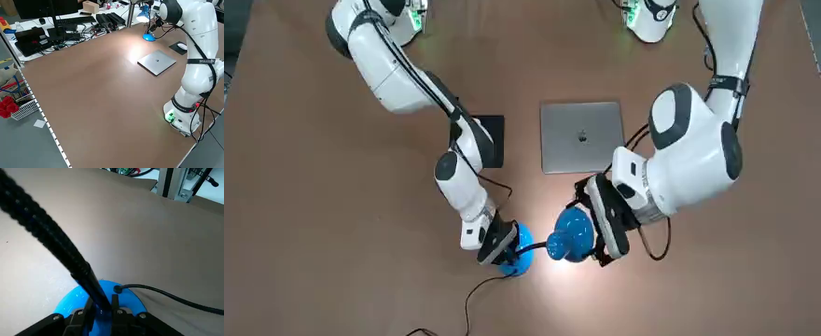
the stem located at column 57, row 243 lateral side relative to the gripper: left
wrist frame vert delta from the gripper axis to the stem located at column 57, row 243: up 3 inches
